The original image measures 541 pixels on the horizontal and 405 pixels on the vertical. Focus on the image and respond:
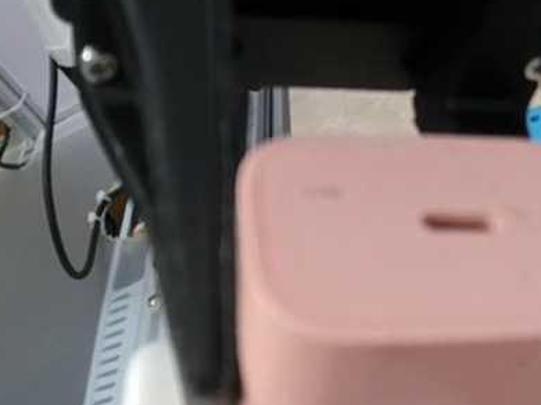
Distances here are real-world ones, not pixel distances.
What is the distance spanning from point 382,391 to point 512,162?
2.9 centimetres

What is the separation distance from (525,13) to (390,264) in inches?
2.27

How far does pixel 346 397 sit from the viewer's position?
60 millimetres

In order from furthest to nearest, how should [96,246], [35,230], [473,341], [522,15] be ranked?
[35,230] → [96,246] → [522,15] → [473,341]

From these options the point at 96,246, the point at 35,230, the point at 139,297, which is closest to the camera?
the point at 139,297

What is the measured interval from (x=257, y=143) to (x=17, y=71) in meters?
0.345

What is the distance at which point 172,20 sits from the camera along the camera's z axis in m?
0.072

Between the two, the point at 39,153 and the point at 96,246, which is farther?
the point at 39,153

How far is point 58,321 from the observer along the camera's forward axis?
1.789ft

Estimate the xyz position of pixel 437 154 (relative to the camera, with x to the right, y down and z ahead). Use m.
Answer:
(0.017, -0.005, 0.073)

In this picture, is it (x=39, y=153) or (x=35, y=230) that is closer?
(x=35, y=230)

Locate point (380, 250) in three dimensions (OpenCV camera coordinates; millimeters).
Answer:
(10, 4, 61)

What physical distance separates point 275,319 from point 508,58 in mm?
75

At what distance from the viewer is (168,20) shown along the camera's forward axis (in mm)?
72

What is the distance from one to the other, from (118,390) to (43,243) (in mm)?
228

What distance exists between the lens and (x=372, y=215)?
64mm

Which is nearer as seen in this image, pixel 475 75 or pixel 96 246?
pixel 475 75

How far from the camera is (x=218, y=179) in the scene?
6.9 cm

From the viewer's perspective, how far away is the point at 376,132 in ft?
1.624

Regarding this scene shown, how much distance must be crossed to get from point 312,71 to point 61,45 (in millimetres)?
360

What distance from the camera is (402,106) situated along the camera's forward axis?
50.2 centimetres

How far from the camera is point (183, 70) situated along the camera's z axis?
71 mm

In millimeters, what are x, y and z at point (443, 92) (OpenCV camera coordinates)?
(30, -19, 122)
